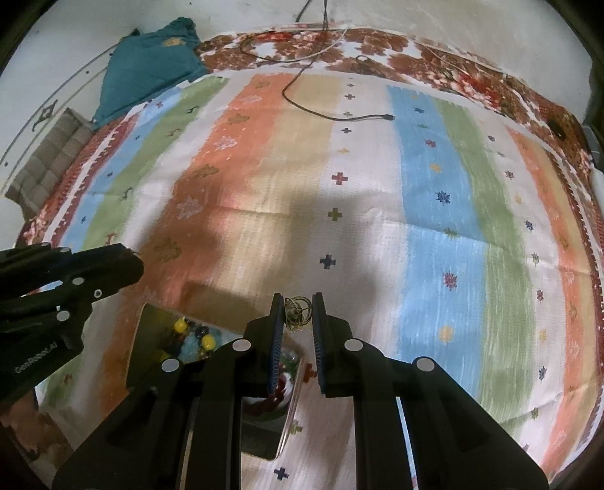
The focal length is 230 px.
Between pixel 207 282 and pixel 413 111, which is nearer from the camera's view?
pixel 207 282

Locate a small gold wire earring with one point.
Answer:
(296, 315)

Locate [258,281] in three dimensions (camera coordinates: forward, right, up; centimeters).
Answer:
(23.7, -4.5, -3.6)

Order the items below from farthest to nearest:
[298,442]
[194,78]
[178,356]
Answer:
[194,78] → [178,356] → [298,442]

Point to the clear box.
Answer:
(142, 339)

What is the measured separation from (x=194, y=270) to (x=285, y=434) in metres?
0.20

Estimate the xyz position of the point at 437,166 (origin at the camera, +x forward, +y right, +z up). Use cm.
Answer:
(29.0, 20.4, 12.1)

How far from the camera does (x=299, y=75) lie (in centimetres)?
43.4

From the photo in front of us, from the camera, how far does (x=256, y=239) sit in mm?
259

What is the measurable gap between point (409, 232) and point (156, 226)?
31.9cm

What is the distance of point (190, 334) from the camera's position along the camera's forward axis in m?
0.20

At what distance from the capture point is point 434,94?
0.40 metres

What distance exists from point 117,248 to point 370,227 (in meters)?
0.24

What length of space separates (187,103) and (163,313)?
0.49 meters

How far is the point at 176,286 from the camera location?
0.766 feet

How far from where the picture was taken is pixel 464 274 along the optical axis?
8.59 inches

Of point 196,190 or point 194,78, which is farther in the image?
point 194,78

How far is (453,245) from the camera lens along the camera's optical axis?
23.1 cm

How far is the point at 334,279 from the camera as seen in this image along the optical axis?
23.1 cm
